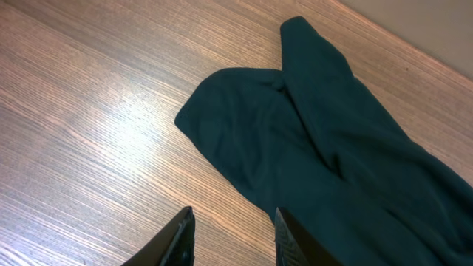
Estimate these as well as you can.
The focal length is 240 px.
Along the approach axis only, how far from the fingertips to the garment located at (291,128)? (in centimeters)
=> 21.9 cm
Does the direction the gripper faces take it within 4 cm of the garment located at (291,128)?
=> no
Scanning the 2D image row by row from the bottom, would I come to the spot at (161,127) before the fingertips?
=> no
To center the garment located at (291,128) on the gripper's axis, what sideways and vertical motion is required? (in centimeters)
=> right 7.3 cm, down 6.2 cm
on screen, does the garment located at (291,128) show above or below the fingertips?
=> above
